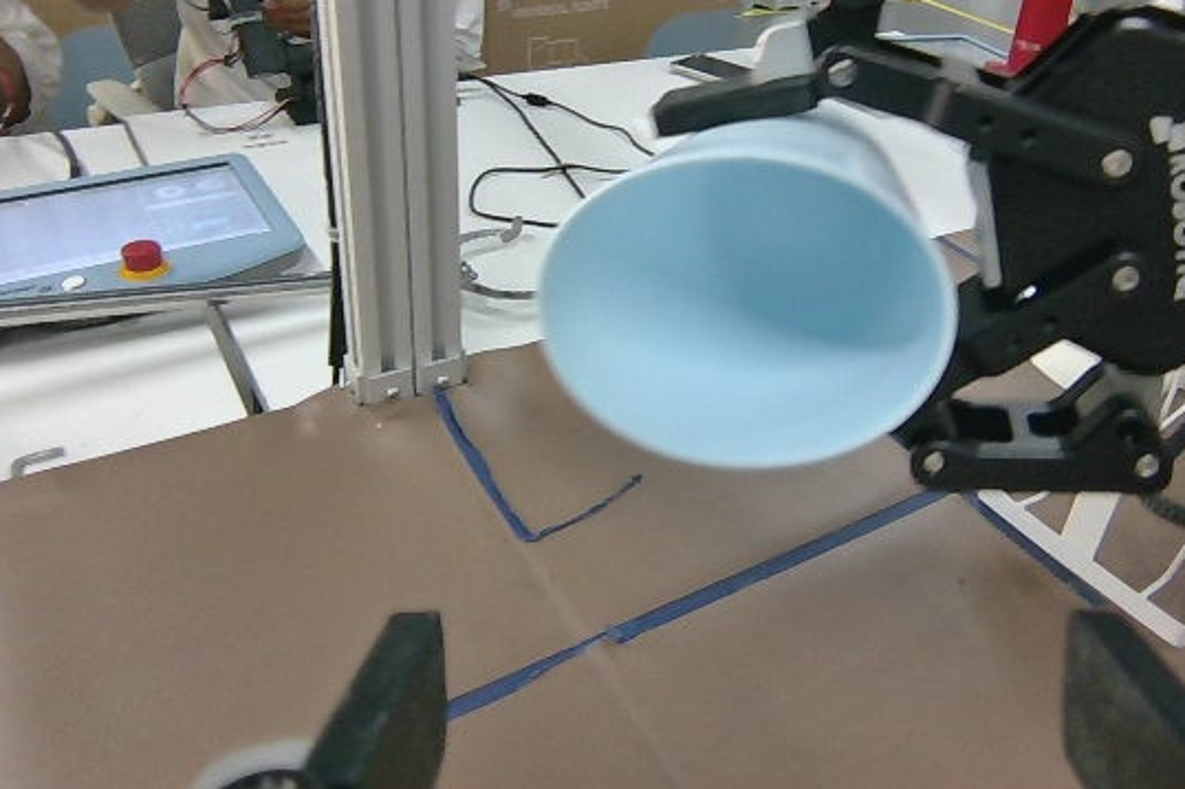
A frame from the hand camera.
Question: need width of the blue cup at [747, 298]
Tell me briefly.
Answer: About 81 mm.

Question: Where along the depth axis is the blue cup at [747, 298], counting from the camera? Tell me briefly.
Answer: I'd say 235 mm.

